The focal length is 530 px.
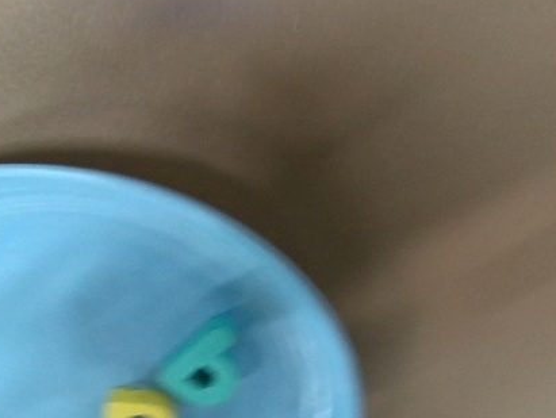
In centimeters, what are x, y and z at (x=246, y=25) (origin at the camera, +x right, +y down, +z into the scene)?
(-0.9, -5.1, 15.0)

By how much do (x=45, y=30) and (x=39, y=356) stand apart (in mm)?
108

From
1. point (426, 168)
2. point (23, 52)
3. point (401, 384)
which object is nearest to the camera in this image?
point (23, 52)

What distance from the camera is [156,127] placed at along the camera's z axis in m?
0.157

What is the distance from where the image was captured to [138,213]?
15.5cm

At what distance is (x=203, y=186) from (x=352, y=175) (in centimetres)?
4.7

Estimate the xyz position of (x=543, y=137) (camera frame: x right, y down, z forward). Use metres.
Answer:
(0.083, -0.022, 0.172)

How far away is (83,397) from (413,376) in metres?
0.125

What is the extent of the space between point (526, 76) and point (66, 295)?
160 millimetres

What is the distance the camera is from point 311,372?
178 mm

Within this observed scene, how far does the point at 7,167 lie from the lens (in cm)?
13.0

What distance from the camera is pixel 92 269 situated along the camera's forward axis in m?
0.167

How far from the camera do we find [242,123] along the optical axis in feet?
0.523

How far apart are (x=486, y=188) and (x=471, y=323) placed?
0.053 meters

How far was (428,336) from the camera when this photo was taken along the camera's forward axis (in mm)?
195

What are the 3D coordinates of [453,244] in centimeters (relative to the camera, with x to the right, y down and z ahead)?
(6.0, 1.2, 18.2)

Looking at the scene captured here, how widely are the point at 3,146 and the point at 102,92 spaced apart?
0.115 ft

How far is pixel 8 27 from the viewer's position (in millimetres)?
142

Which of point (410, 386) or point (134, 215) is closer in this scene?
point (134, 215)

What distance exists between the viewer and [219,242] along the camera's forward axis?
157 mm

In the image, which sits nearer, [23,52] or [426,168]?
[23,52]

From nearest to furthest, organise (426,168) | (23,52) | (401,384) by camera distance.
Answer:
(23,52) → (426,168) → (401,384)
